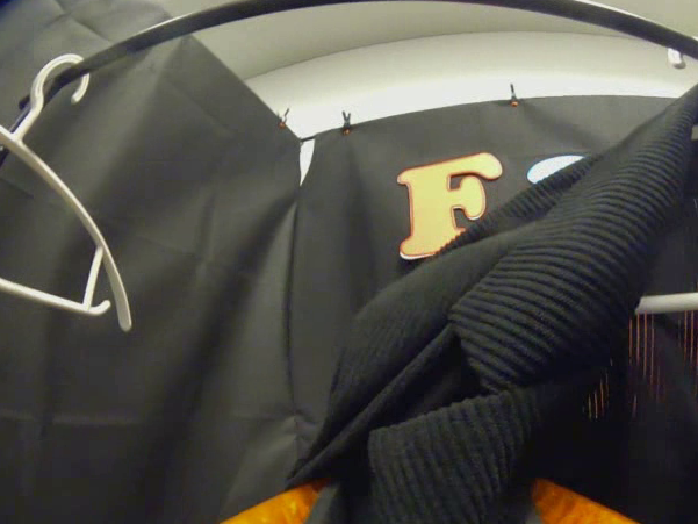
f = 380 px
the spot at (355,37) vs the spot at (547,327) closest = the spot at (547,327)
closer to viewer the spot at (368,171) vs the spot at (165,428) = the spot at (165,428)
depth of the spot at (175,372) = 68.0 centimetres
